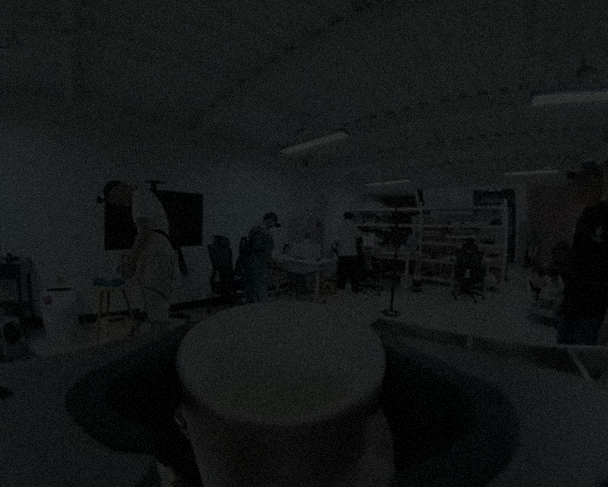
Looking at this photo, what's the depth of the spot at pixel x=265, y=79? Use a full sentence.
The depth at the spot at pixel x=265, y=79 is 1.87 meters.

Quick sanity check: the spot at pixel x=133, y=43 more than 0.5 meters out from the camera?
yes

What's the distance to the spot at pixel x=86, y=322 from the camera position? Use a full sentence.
The z-distance from the camera to the spot at pixel x=86, y=322 is 1.93 meters.

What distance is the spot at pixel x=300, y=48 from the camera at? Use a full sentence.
The spot at pixel x=300, y=48 lies at roughly 1.54 meters from the camera.

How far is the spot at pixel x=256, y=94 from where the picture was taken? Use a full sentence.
The estimated depth of the spot at pixel x=256, y=94 from the camera is 2.07 meters.

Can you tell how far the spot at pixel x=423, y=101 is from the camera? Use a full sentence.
The depth of the spot at pixel x=423, y=101 is 2.35 meters.

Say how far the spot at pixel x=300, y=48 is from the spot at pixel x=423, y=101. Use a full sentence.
In the real scene, the spot at pixel x=300, y=48 and the spot at pixel x=423, y=101 are separated by 1.72 meters, point to point.

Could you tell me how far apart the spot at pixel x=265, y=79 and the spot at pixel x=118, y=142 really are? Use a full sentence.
The 3D distance between the spot at pixel x=265, y=79 and the spot at pixel x=118, y=142 comes to 2.03 meters.

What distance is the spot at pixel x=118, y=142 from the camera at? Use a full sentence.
Along the camera's viewing axis, the spot at pixel x=118, y=142 is 2.11 meters out.

